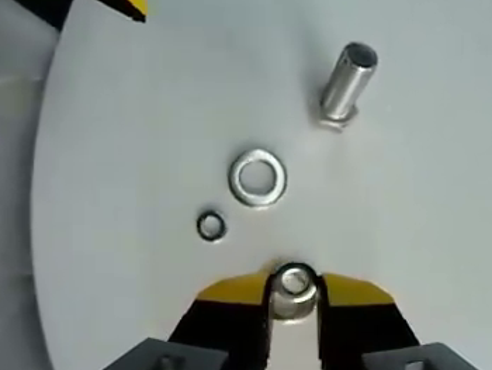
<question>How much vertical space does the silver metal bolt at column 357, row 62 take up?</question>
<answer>6.5 centimeters</answer>
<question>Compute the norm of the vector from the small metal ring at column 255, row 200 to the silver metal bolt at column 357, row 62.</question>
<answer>9.5 centimeters</answer>
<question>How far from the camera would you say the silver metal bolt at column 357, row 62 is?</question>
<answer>13.5 centimeters</answer>
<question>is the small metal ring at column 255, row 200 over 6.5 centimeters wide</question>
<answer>no</answer>
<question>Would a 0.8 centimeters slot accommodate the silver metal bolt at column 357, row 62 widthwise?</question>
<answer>no</answer>
